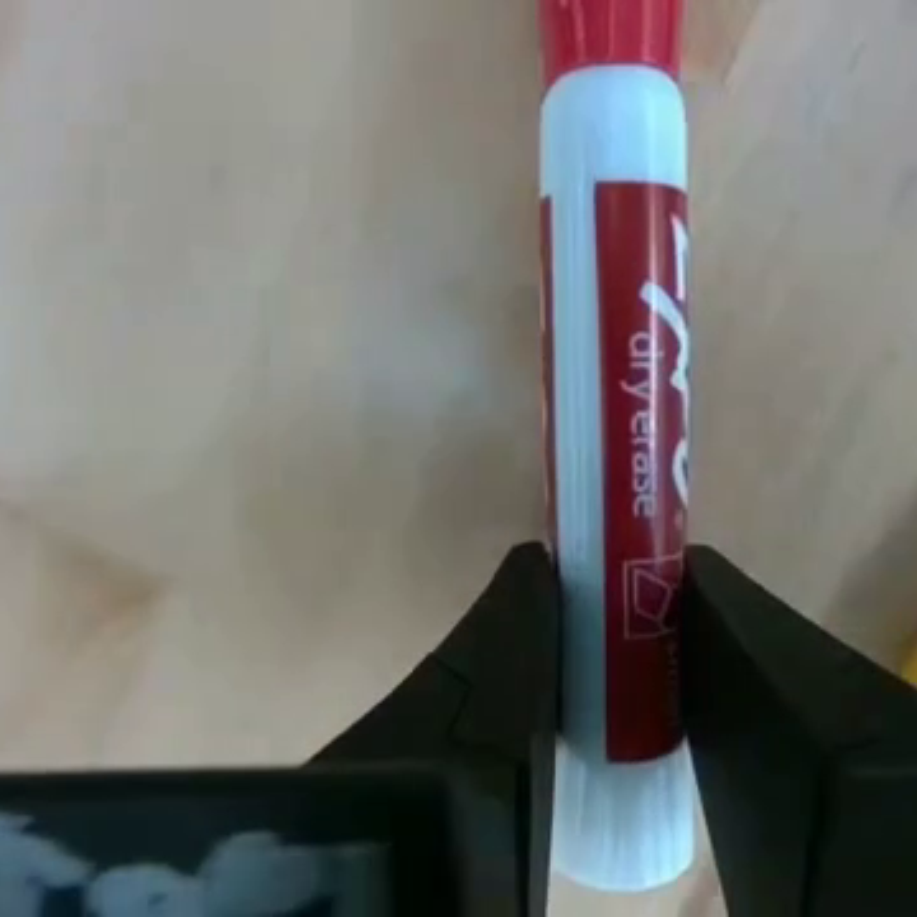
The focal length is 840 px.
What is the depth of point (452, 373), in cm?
11.0
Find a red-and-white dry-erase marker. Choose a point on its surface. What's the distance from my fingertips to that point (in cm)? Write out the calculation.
Where the fingertips would meet: pixel (629, 598), depth ≈ 10.9 cm
Red-and-white dry-erase marker: pixel (615, 105), depth ≈ 9.0 cm
Forward = object depth − fingertip depth = 9.0 − 10.9 = -1.9 cm
Right of the fingertips ≈ -0.3 cm
Down from the fingertips ≈ -5.7 cm
Distance = √(forward² + right² + down²) = √((-1.9)² + (-0.3)² + (-5.7)²) = 6.0 cm
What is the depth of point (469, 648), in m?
0.08
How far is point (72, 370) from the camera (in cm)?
11.1
